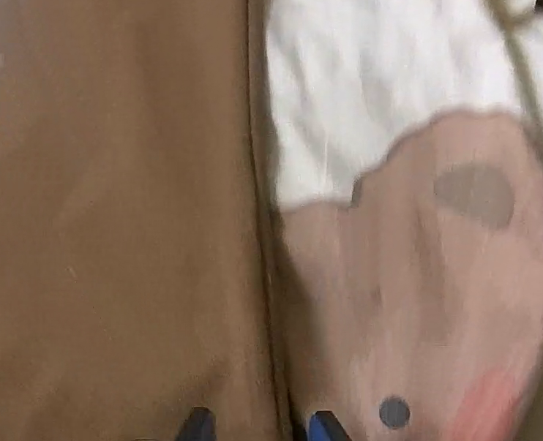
What distance separates point (121, 131) from the camera? Use mm.
=> approximately 258 millimetres
depth of point (262, 135) relative to point (517, 98), how much more
Use mm.
=> approximately 51 millimetres
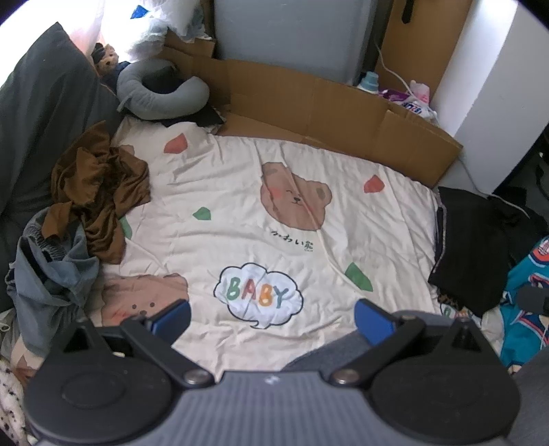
What distance separates point (154, 272) from the camera? Use mm.
=> approximately 401 millimetres
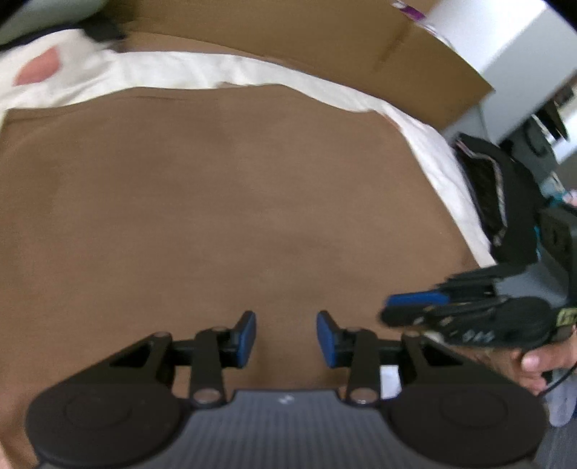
What distance separates point (213, 281) from the camera? Use mm.
=> approximately 207 millimetres
